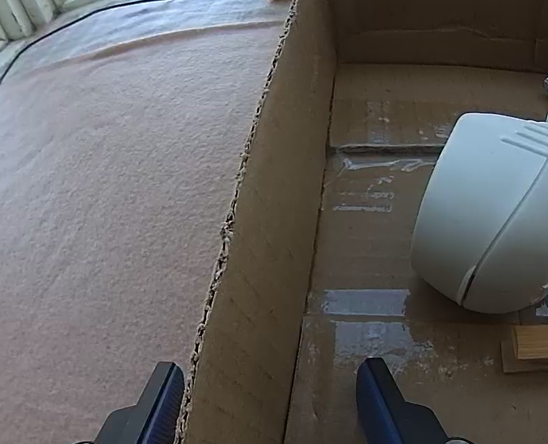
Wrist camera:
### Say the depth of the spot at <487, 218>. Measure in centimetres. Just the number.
10.1

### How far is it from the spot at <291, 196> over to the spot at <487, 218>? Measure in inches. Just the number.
2.4

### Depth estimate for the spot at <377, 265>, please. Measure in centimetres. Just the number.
15.1

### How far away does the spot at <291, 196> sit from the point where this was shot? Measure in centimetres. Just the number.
13.8

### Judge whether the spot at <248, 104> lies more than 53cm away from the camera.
No.

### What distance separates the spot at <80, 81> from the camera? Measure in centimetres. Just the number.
31.2

